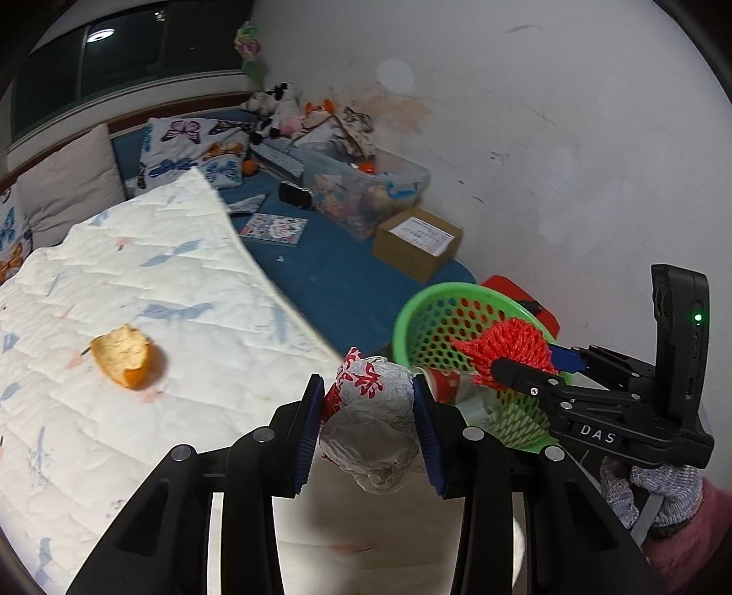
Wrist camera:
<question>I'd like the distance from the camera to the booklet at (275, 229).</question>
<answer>35.1in.</answer>
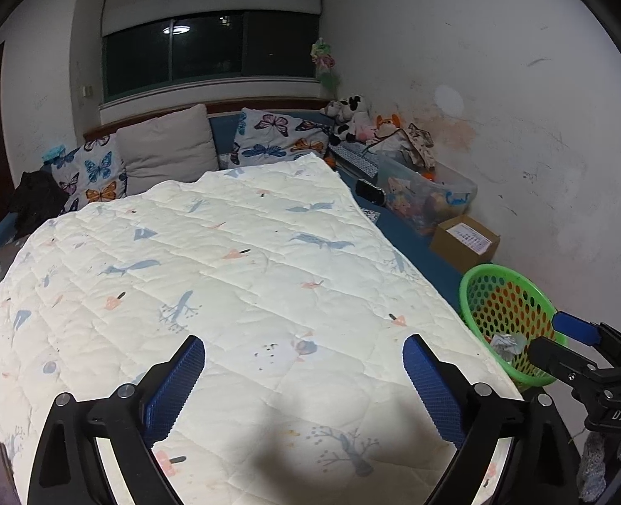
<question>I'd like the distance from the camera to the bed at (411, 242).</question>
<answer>37.5in.</answer>
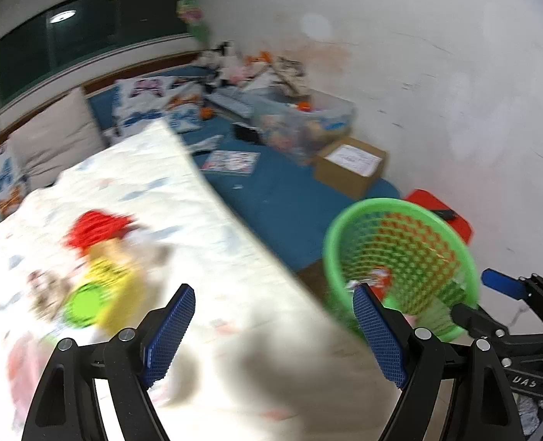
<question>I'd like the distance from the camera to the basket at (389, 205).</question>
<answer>15.3in.</answer>
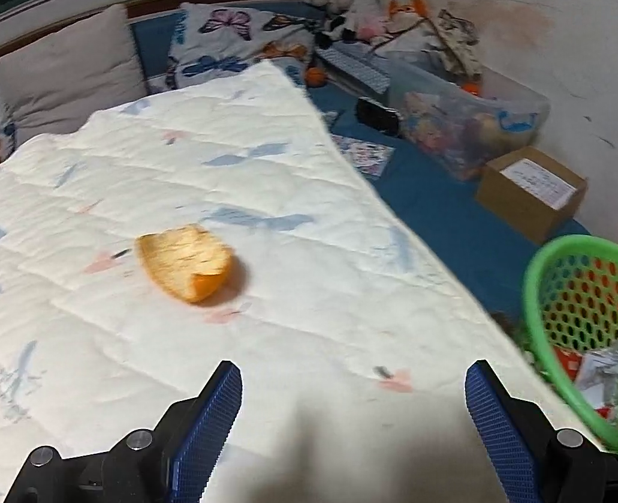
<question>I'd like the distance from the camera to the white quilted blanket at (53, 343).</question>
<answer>7.9in.</answer>
